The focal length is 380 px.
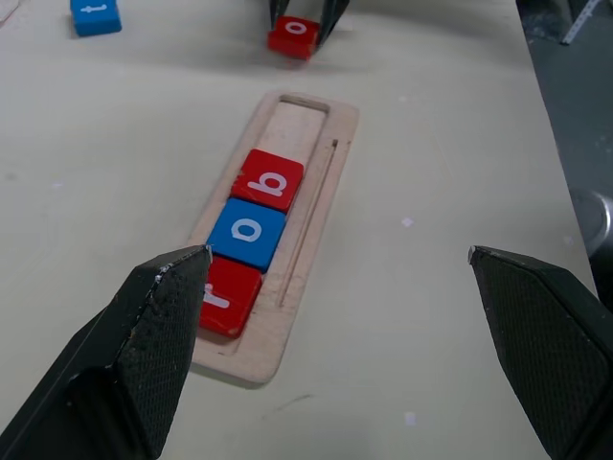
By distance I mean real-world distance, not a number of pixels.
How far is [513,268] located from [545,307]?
13 mm

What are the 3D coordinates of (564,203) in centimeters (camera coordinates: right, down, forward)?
(14.1, -1.5, 20.4)

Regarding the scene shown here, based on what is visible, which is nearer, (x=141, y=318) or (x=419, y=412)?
(x=141, y=318)

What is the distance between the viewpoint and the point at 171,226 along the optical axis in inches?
7.35

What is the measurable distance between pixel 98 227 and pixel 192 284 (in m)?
0.121

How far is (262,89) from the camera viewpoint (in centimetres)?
23.6

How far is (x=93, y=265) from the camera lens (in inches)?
6.84

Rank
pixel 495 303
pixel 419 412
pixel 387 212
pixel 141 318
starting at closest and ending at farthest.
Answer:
pixel 141 318, pixel 495 303, pixel 419 412, pixel 387 212

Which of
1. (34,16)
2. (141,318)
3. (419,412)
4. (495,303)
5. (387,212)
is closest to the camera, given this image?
(141,318)

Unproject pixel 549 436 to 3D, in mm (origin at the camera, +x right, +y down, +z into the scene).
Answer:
(45, 38, 69)

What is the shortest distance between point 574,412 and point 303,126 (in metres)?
0.188

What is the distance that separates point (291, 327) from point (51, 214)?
131mm

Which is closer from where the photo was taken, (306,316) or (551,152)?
(306,316)

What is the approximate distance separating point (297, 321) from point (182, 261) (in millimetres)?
90

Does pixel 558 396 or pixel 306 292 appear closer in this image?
pixel 558 396

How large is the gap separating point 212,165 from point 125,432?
0.527ft

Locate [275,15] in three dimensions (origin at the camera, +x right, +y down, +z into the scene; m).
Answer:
(-0.021, -0.150, 0.262)

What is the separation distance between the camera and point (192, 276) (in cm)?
9.0

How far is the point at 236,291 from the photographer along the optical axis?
16.5cm

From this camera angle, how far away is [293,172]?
7.84 inches

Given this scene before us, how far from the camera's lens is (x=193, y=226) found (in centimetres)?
18.7

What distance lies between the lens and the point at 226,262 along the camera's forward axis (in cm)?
17.2

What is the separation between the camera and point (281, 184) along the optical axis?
0.194 m
